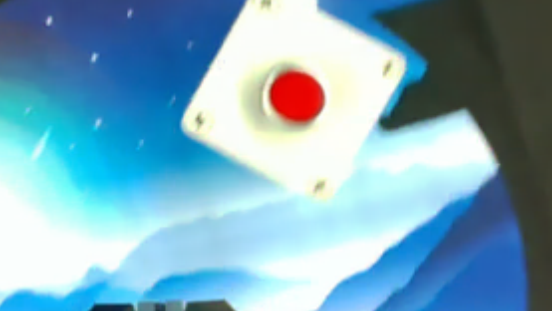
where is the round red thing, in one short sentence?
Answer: it's in the middle of a white square box.
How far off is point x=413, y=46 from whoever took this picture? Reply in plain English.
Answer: That's 0.475m.
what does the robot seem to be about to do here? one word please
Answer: pressing
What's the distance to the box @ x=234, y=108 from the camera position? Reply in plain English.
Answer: About 0.397m from the camera.
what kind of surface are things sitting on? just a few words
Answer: a blue surface printed with mountains and a starry sky
